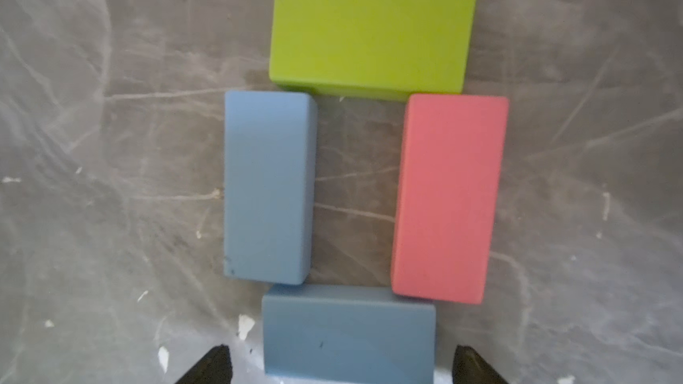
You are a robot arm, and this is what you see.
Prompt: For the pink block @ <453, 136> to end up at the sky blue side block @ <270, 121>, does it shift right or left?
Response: left

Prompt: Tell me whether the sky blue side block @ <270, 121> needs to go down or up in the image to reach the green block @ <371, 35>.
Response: up

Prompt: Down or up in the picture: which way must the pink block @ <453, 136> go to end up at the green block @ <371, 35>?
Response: up

